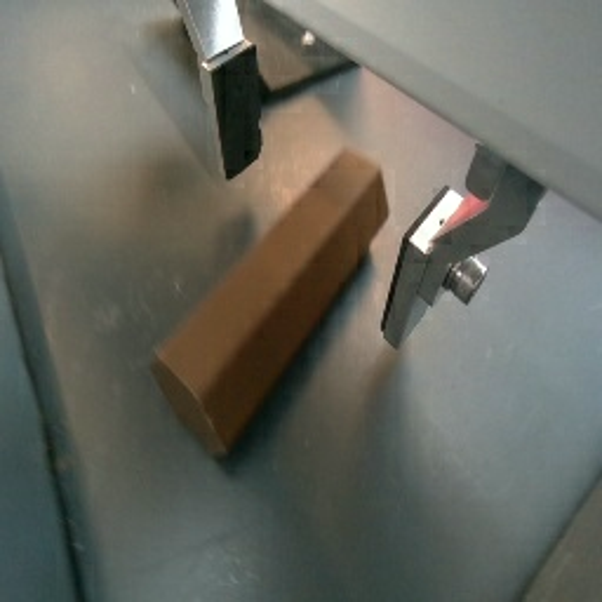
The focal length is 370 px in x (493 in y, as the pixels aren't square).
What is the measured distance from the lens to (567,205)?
188 mm

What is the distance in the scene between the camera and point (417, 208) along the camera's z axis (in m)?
0.18

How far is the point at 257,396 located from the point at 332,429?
29 mm

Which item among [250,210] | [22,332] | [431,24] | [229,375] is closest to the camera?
[431,24]

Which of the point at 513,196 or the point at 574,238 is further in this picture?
the point at 574,238

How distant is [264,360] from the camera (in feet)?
0.37

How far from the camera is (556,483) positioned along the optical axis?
117mm

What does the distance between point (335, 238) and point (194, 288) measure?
6.1 cm

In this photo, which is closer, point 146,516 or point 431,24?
point 431,24

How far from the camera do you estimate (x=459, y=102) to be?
0.06 metres

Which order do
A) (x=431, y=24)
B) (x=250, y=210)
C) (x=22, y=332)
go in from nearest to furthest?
(x=431, y=24) < (x=22, y=332) < (x=250, y=210)

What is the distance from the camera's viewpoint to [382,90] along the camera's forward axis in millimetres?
238

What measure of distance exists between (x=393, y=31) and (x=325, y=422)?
8.9 cm

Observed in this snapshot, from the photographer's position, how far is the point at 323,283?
12.8cm

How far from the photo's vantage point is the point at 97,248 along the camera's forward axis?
15.9 cm

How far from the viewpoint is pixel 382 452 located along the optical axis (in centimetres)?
12.0

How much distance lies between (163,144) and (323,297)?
124 millimetres

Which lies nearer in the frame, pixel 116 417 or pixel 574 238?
pixel 116 417

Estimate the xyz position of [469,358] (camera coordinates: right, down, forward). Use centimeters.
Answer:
(6.7, 1.7, 13.9)

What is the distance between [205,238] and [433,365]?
10.4cm

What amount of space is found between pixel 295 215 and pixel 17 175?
0.488 feet

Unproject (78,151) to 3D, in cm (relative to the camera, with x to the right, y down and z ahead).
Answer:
(-11.4, -5.9, 19.2)

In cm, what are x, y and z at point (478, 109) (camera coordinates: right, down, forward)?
(3.1, -2.4, 6.1)
